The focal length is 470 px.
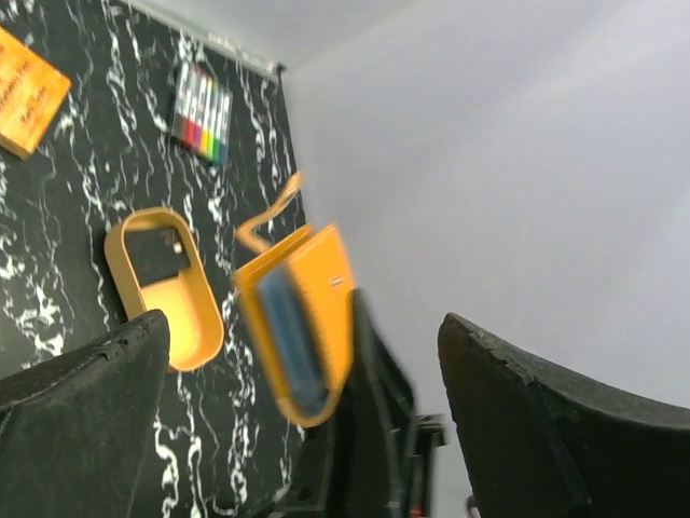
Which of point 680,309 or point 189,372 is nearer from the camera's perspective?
point 189,372

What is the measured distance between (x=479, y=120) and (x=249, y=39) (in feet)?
1.408

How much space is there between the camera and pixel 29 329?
418mm

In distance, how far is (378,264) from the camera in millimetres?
841

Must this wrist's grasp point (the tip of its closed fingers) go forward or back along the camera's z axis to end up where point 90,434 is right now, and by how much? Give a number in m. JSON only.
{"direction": "back", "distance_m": 0.059}

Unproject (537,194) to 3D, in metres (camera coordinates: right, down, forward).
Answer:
(0.286, -0.096, 0.718)

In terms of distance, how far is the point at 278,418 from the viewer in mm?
691

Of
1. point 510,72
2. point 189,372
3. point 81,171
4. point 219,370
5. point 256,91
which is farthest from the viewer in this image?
point 256,91

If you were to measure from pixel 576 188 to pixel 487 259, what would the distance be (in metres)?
0.159

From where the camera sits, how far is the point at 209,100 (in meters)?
0.706

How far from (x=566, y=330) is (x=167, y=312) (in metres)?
0.556

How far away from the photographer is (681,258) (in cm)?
63.1

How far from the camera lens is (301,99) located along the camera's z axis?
946 millimetres

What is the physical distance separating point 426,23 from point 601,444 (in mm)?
870

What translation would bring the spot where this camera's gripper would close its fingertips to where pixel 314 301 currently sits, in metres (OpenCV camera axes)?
(0.001, -0.001, 0.045)

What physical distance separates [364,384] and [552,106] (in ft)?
2.044

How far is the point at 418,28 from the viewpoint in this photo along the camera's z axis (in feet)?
2.694

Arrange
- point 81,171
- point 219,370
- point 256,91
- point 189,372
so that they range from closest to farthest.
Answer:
point 81,171 < point 189,372 < point 219,370 < point 256,91

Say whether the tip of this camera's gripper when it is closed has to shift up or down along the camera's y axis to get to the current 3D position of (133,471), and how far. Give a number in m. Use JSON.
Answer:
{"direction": "down", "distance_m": 0.035}

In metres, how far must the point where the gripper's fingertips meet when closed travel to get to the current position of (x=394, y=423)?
0.134

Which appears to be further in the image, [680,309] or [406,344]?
[406,344]

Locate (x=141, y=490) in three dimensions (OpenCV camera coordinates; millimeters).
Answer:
(-218, 248, 479)

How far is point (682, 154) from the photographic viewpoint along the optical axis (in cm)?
63.5

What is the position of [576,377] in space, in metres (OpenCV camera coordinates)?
(0.045, 0.023, 0.093)

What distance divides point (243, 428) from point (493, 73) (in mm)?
658

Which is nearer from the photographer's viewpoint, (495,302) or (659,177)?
(659,177)

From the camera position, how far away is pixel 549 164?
712 mm
